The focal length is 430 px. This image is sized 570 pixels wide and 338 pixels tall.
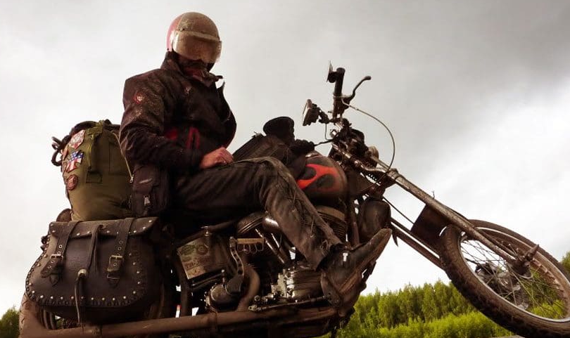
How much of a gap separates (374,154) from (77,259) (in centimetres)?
225

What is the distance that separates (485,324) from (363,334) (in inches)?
82.6

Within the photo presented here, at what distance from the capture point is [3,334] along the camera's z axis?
390 inches

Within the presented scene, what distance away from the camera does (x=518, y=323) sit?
277cm

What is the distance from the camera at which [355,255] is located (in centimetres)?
225

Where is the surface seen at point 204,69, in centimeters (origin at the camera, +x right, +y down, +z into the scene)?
(-60, -74, 325)

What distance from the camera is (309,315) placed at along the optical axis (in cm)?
246

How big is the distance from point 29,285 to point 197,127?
1395mm

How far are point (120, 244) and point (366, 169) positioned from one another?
5.90 feet

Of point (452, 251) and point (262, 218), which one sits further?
point (452, 251)

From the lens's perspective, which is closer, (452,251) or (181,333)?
(181,333)

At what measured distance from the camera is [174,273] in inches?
112

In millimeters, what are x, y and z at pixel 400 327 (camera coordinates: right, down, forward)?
(2287, 3166, 8611)

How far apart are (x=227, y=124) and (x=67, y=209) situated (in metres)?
1.28

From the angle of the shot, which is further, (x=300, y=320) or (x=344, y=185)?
(x=344, y=185)

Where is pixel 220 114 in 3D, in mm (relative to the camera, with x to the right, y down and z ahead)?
(-475, -399, 3187)

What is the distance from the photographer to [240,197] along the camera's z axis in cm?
263

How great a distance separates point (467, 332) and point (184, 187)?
22.1 feet

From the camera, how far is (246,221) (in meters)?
2.66

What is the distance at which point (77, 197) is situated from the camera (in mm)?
2746

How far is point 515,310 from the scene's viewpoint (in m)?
2.82
